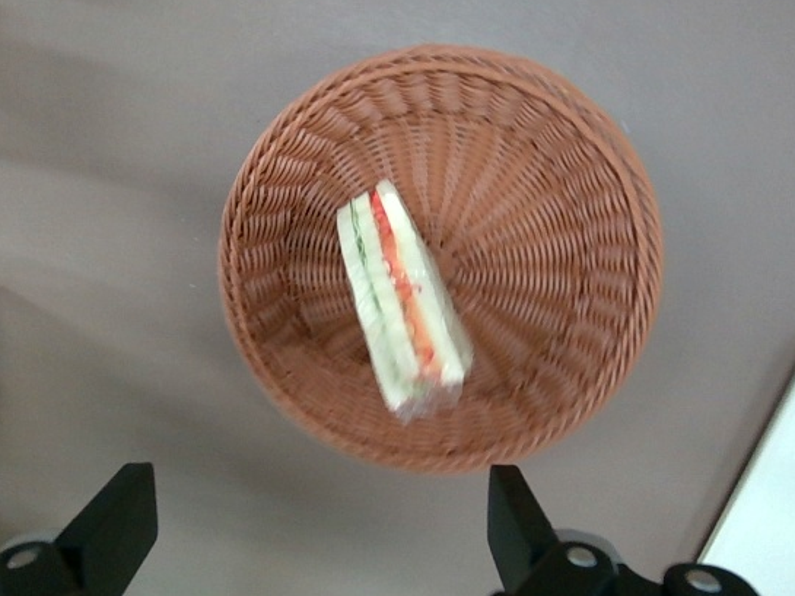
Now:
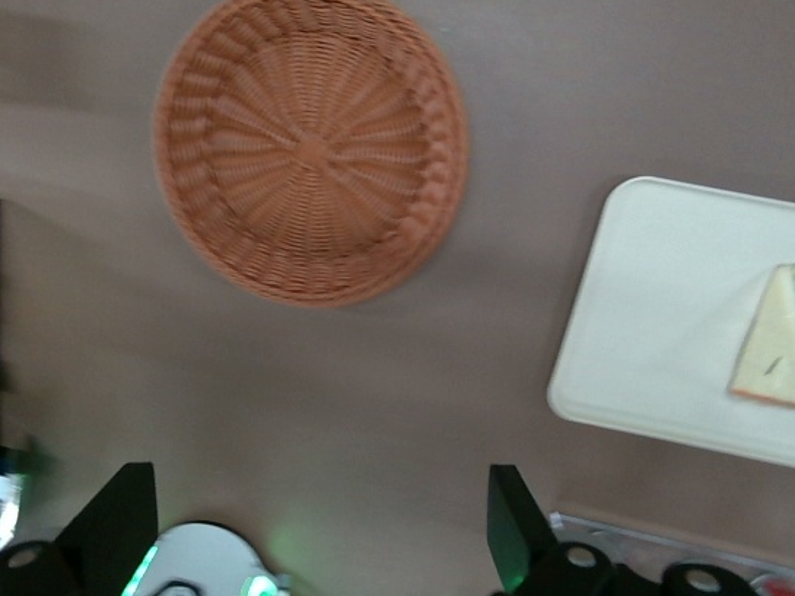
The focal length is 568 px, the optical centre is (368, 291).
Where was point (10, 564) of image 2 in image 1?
on the gripper
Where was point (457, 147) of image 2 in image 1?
[643, 289]
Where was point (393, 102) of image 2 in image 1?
[547, 214]
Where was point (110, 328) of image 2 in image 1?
[123, 456]
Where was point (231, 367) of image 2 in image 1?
[280, 516]
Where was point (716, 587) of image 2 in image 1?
on the gripper
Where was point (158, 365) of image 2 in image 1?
[183, 505]
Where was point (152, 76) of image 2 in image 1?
[217, 147]
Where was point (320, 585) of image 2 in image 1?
out of view
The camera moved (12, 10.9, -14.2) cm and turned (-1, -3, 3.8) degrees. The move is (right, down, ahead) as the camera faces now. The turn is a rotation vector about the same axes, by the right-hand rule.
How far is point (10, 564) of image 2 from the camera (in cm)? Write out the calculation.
Match in image 1: it moves with the camera, so can't triangulate
Depth: about 10.1 cm
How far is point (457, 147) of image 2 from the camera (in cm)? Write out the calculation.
Match in image 1: (643, 289)
Lens distortion: small
With the camera's turn undone = (643, 289) rotated by (1, 3, -3.8) degrees = (680, 259)
Parallax in x = 680 - 457 = 223 px
Pixels from centre = 680 - 368 = 312 px
Depth = (focal length * move right - pixels from centre * move ahead) / parallax = (568 * 12 - 312 * (-14.2)) / 223 = (6816 - (-4430.4)) / 223 = 11246.4 / 223 = 50.4 cm
